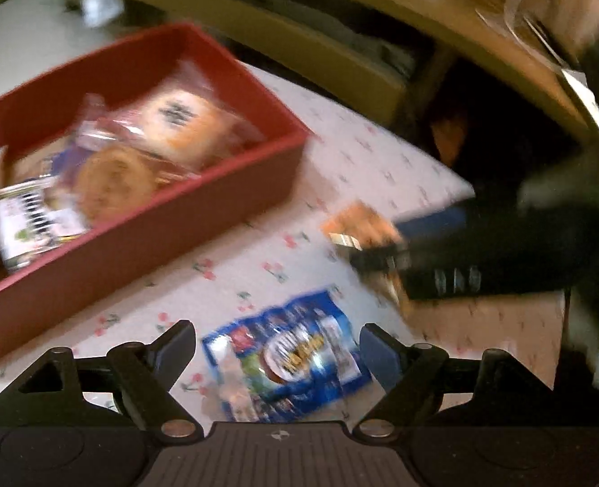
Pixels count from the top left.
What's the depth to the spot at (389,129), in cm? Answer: around 33.0 centimeters
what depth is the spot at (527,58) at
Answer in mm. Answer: around 251 millimeters
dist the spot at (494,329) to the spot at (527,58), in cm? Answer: around 27.3 centimeters
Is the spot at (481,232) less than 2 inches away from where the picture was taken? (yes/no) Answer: no
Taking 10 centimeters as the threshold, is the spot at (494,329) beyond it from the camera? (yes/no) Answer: yes
